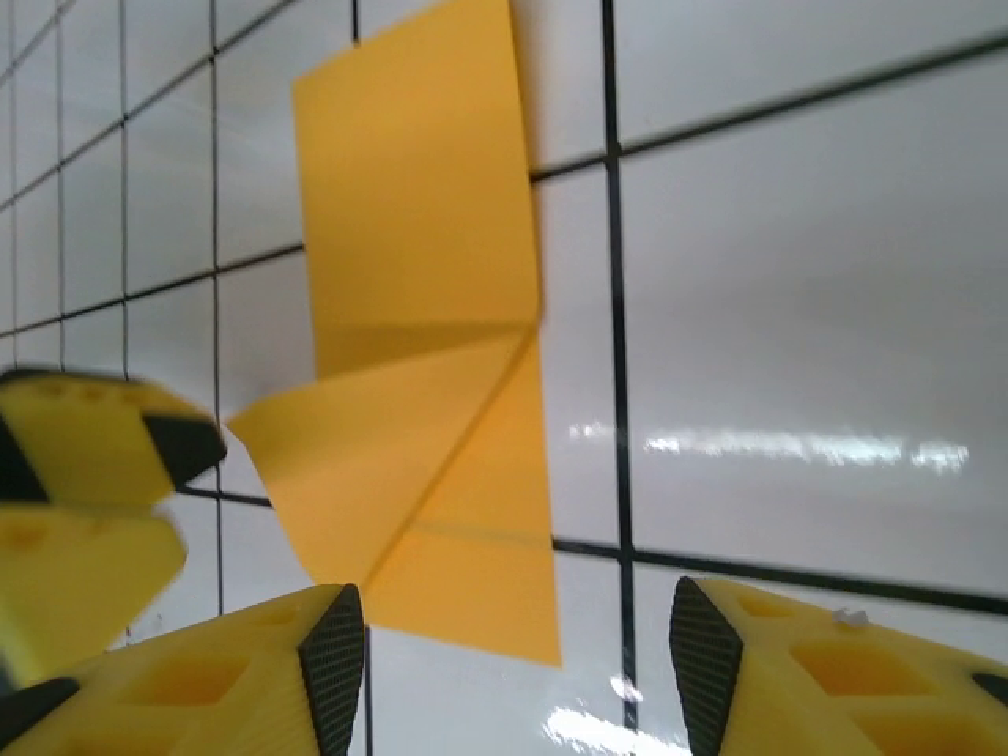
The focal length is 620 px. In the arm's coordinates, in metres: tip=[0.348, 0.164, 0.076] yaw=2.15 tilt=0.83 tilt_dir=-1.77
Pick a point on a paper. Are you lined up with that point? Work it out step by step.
Paper: pixel (400, 465)
Spot straight below the gripper: (689, 546)
Error right in the image: about -0.093 m
Error up in the image: about 0.017 m
Image right, in the arm's axes = (cos(yaw), sin(yaw)) = (cos(2.15), sin(2.15)) = (-0.547, 0.837)
Image up, in the arm's axes = (-sin(yaw), cos(yaw)) = (-0.837, -0.547)
Move = error right * image right + error up * image up = -0.093 * (-0.547, 0.837) + 0.017 * (-0.837, -0.547) = (0.037, -0.087) m
Target = tip + move = (0.348, 0.164) + (0.037, -0.087) = (0.385, 0.077) m
Distance to move = sqrt(0.037^2 + (-0.087)^2) = 0.095 m
Lined up (within 0.02 m)? 0.095 >= 0.02, so no
